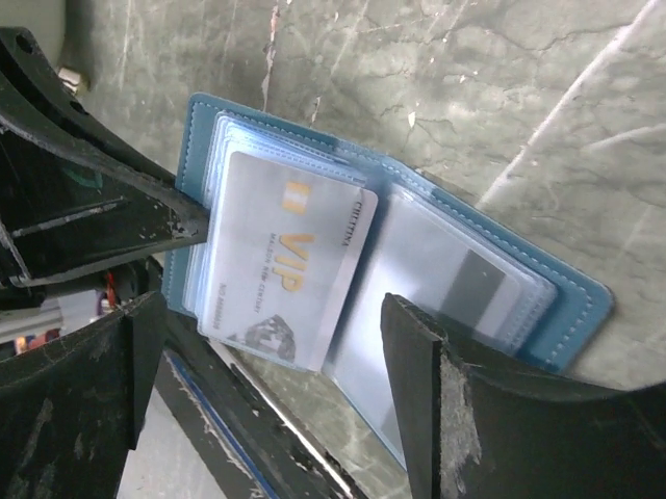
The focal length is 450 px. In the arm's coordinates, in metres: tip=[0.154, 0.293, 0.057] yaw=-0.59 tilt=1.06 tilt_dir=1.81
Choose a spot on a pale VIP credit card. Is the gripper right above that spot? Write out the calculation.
Pale VIP credit card: at (292, 215)
Spot straight below the gripper: (340, 285)
Gap right in the image: about -0.011 m
Gap up in the image: about 0.026 m
Image right, in the arm's axes = (cos(yaw), sin(yaw)) = (cos(-0.59), sin(-0.59)) = (0.831, -0.556)
Image up, in the arm's axes = (-sin(yaw), cos(yaw)) = (0.556, 0.831)
Move = gap right * image right + gap up * image up = -0.011 * (0.831, -0.556) + 0.026 * (0.556, 0.831) = (0.005, 0.028) m
New position = tip + move = (0.154, 0.293) + (0.005, 0.028) = (0.159, 0.321) m
Length of the move = sqrt(0.005^2 + 0.028^2) = 0.028 m
Lined up (within 0.02 m)? 0.028 >= 0.02, so no
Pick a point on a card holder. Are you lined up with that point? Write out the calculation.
Card holder: at (445, 259)
Spot straight below the gripper: (340, 285)
Gap right in the image: about 0.037 m
Gap up in the image: about 0.016 m
Image right, in the arm's axes = (cos(yaw), sin(yaw)) = (cos(-0.59), sin(-0.59)) = (0.831, -0.556)
Image up, in the arm's axes = (-sin(yaw), cos(yaw)) = (0.556, 0.831)
Move = gap right * image right + gap up * image up = 0.037 * (0.831, -0.556) + 0.016 * (0.556, 0.831) = (0.040, -0.007) m
New position = tip + move = (0.154, 0.293) + (0.040, -0.007) = (0.194, 0.286) m
Length of the move = sqrt(0.040^2 + (-0.007)^2) = 0.041 m
Lined up (within 0.02 m)? 0.041 >= 0.02, so no
